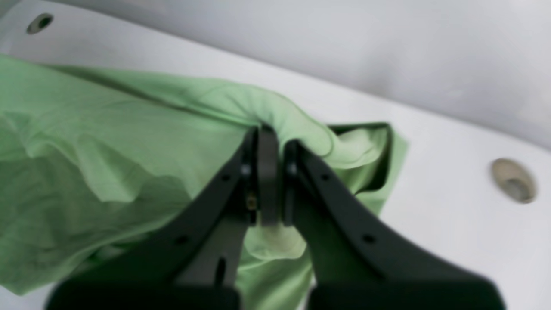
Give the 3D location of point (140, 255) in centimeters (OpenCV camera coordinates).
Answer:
(-3.1, 2.3, 5.3)

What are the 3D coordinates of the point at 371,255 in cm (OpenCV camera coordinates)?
(2.1, 2.3, 5.3)

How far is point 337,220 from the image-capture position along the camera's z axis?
64 mm

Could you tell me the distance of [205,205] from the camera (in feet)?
0.24

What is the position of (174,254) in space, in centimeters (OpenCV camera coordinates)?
(-2.3, 2.3, 5.4)

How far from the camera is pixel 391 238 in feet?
0.19

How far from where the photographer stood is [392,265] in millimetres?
50

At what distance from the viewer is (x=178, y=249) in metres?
0.06

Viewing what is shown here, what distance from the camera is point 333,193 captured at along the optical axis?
0.248 feet

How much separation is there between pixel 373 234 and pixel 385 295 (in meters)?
0.02

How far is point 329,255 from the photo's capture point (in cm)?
7.2

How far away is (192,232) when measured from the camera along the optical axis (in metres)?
0.06

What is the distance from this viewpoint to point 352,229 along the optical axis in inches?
2.39
